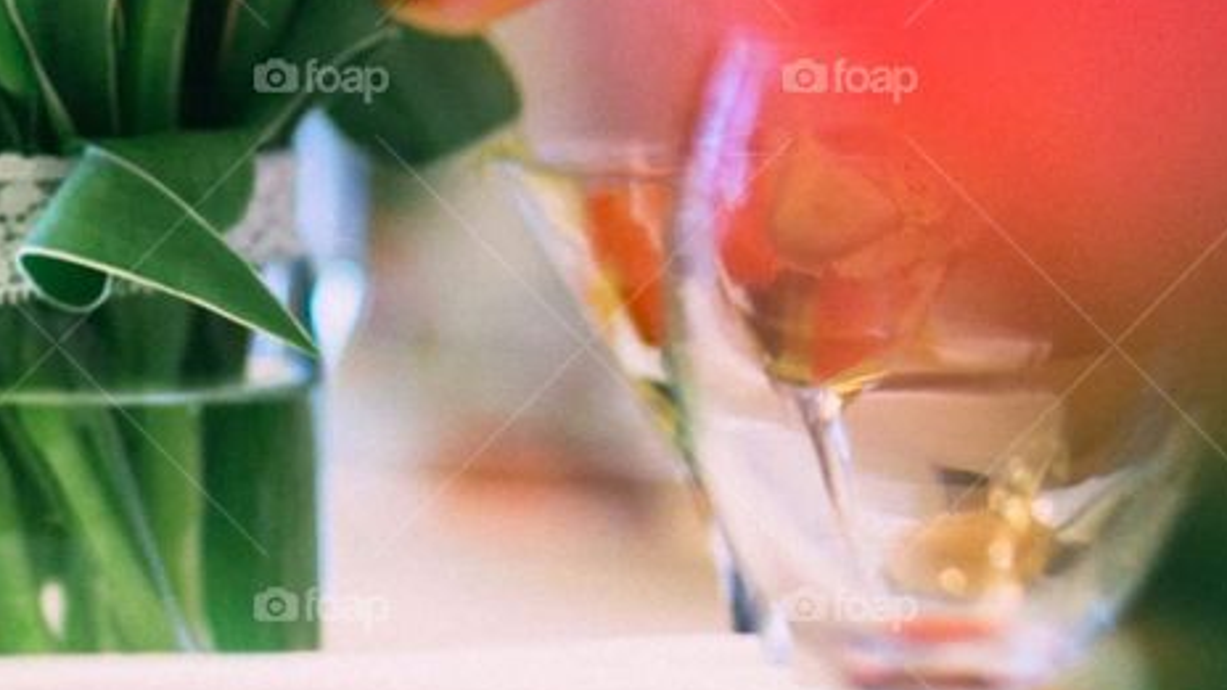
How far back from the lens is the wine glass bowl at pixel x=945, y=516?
0.631 m
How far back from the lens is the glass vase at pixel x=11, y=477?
0.682 m
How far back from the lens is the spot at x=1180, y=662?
0.762 m
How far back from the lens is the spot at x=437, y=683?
0.602 m
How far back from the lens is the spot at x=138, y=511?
0.683 m
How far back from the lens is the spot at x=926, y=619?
0.645 m
